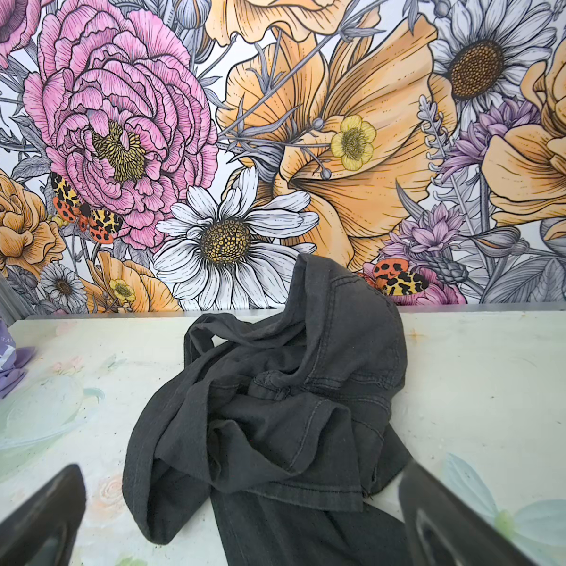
Input: Camera distance of the pale butterfly, in inches?
Output: 10.6
Input: Please give the horizontal and the vertical move that line up the jaws with the pale butterfly. [inches] Count right and down as positive.
Output: [+10.5, +7.6]
